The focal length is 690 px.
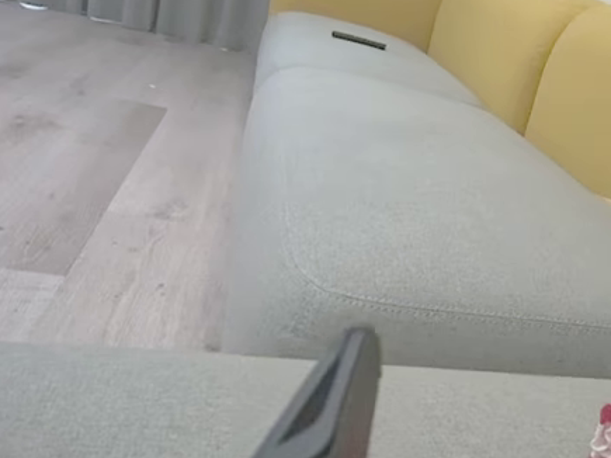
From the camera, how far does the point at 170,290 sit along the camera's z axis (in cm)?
126.6

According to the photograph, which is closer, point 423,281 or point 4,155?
point 423,281

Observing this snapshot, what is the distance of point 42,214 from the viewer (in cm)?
147.7

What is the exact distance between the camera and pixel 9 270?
1248mm

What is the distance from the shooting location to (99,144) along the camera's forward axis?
193.0 cm

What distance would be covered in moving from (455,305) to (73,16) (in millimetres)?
3301

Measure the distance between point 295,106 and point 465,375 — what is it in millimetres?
814

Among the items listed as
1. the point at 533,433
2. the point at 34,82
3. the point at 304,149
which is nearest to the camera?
the point at 533,433

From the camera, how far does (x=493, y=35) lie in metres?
1.96

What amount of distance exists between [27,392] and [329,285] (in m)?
0.30

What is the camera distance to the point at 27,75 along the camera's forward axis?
7.889 feet

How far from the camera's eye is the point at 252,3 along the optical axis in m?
3.62

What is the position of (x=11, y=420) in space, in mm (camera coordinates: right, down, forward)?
(-127, 87, 347)

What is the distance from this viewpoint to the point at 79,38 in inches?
123.02

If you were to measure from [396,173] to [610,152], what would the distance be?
0.55 meters

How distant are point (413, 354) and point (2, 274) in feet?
2.73

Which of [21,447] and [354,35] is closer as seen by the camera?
[21,447]

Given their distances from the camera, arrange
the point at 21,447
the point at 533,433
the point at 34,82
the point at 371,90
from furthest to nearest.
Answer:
the point at 34,82 → the point at 371,90 → the point at 533,433 → the point at 21,447

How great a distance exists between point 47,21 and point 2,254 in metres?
2.25

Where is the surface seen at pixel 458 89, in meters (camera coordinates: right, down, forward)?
(0.403, -0.376, 1.836)

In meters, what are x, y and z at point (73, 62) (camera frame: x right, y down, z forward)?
(-0.753, -0.559, 2.690)

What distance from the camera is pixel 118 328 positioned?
112.6 cm

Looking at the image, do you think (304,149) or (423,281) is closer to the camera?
(423,281)
